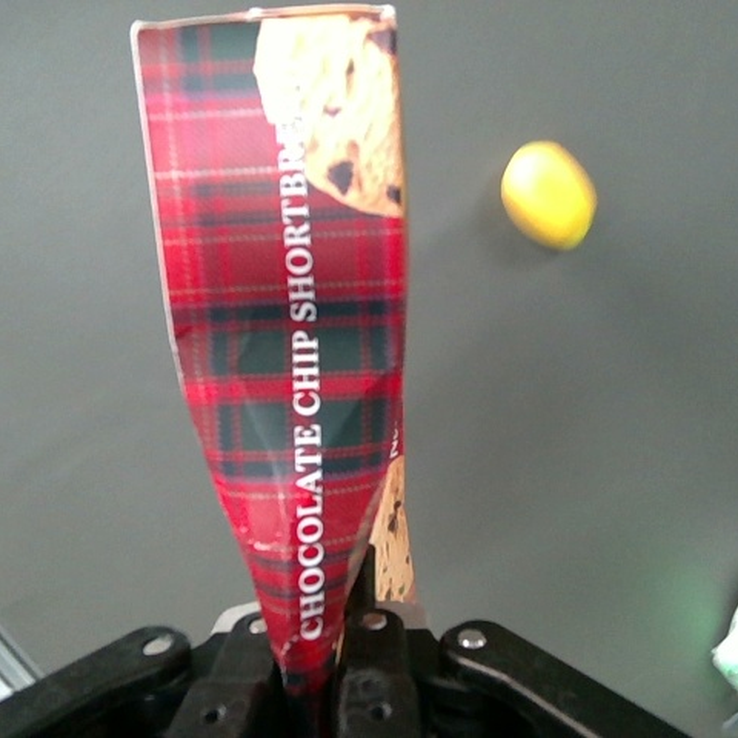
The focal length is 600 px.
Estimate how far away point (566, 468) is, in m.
0.553
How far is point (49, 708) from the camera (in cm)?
9.2
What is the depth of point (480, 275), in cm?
49.9
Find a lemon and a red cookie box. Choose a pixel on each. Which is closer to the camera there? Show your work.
Lemon: pixel (546, 194), depth ≈ 45.6 cm
Red cookie box: pixel (280, 308), depth ≈ 7.9 cm
Comparison: 7.9 < 45.6
Answer: red cookie box
